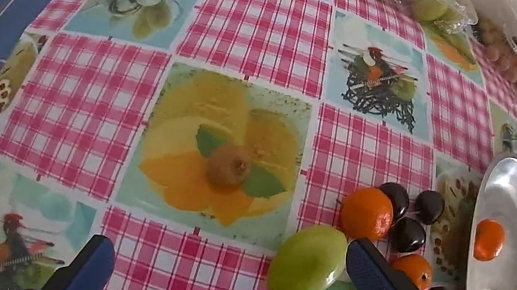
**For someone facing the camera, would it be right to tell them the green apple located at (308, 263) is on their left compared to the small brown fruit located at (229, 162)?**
yes

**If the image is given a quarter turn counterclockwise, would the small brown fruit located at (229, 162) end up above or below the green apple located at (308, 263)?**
below

